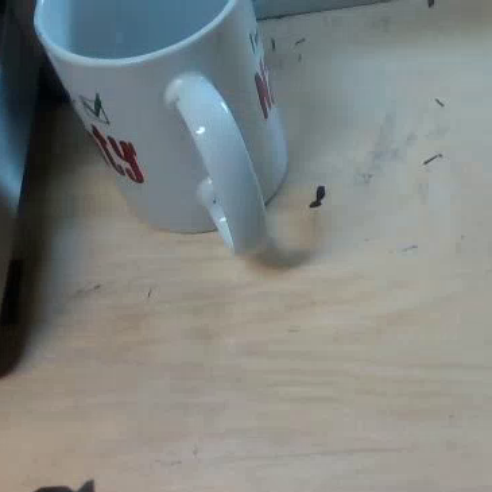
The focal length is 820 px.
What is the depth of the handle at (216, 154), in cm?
30.1
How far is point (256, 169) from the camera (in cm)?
35.6
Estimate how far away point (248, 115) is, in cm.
33.4
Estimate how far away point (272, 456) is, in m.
0.31
